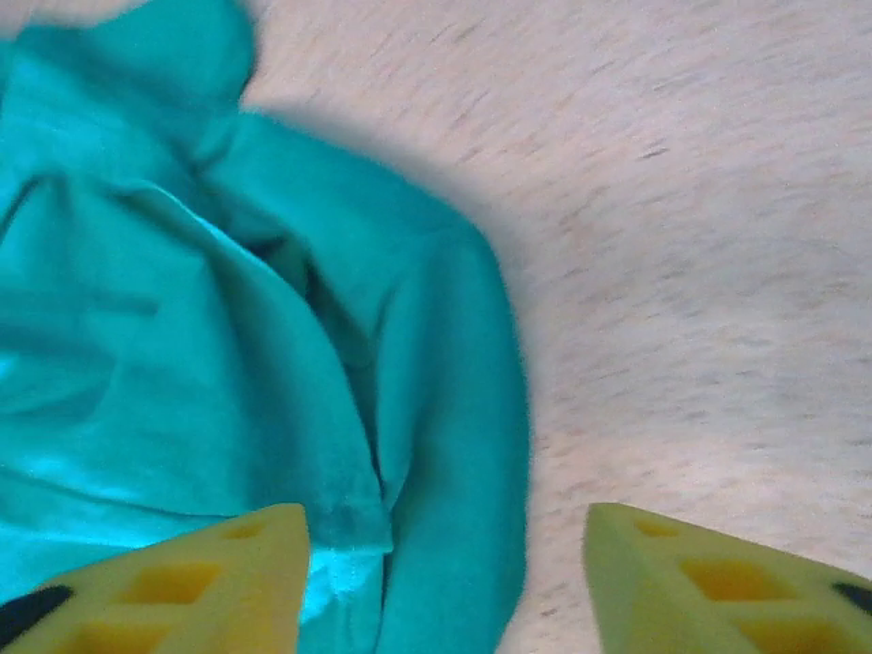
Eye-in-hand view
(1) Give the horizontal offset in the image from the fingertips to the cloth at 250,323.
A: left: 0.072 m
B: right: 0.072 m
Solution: A: left: 0.072 m
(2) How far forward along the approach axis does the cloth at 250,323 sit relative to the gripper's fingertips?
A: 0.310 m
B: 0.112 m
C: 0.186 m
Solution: B: 0.112 m
